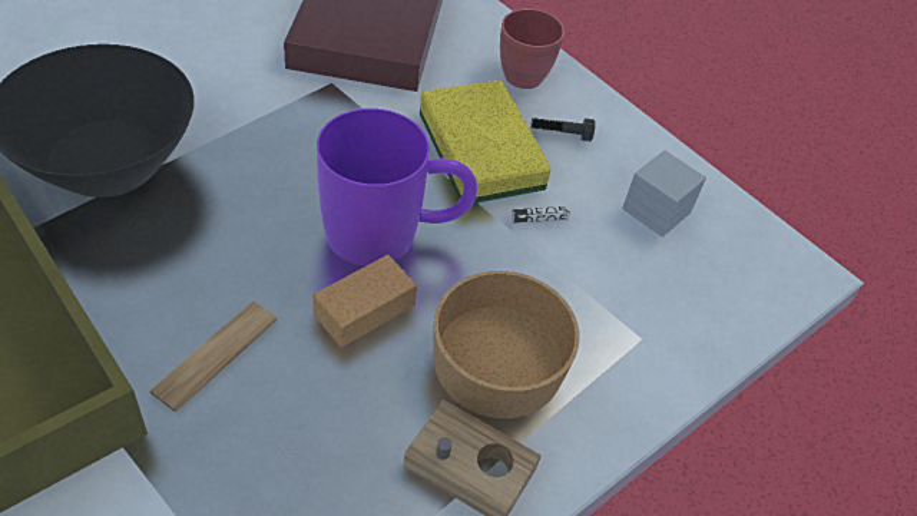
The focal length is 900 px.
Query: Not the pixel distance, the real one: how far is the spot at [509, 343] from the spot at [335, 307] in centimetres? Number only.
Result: 12.0
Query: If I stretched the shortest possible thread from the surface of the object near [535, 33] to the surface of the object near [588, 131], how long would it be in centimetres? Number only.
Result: 4.5
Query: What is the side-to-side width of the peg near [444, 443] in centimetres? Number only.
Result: 0.9
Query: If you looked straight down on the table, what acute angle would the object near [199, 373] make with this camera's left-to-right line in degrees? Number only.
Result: 55
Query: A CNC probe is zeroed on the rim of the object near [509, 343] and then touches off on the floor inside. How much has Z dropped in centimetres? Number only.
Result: 3.3
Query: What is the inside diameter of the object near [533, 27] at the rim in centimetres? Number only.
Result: 5.1
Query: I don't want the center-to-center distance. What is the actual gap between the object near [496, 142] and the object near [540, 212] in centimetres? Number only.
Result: 1.8
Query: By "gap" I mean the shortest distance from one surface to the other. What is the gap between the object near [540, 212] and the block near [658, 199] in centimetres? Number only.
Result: 4.6
